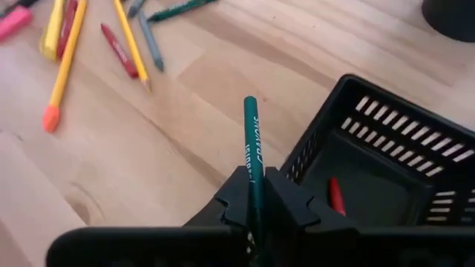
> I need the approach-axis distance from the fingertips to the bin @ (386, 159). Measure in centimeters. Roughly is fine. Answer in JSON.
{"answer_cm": 8}
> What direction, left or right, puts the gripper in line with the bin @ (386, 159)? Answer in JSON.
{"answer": "right"}
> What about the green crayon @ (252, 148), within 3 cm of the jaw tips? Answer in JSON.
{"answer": true}
